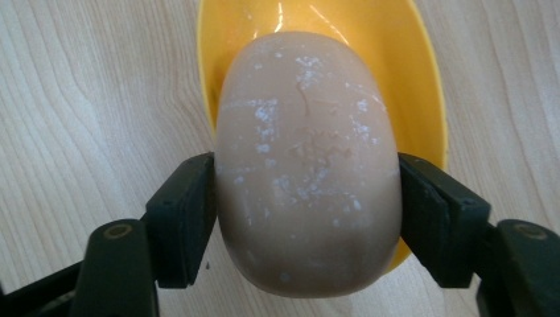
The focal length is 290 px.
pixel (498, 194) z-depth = 0.14 m
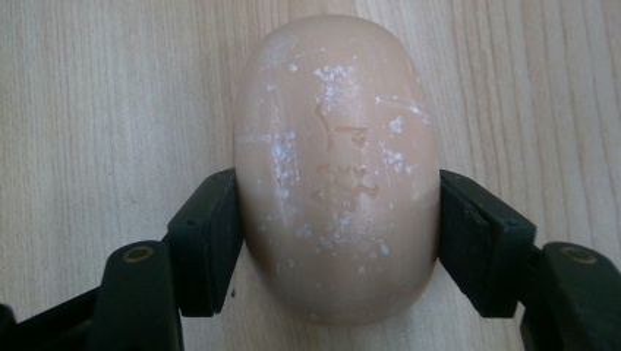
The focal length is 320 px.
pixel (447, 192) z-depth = 0.08 m
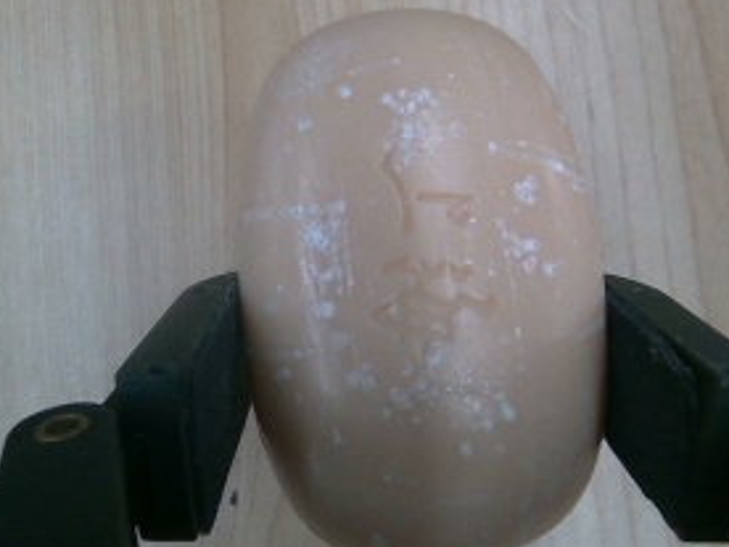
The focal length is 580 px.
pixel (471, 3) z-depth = 0.15 m
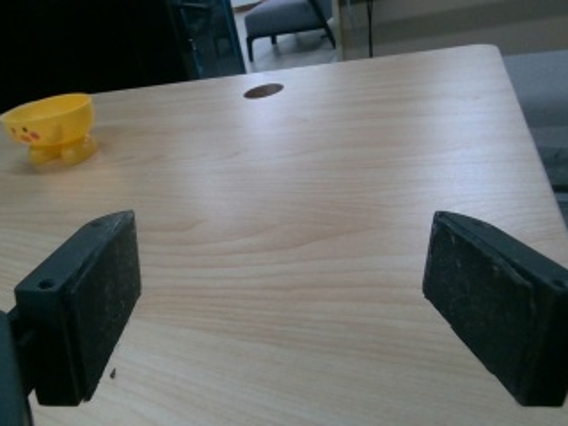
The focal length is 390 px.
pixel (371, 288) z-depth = 0.18 m
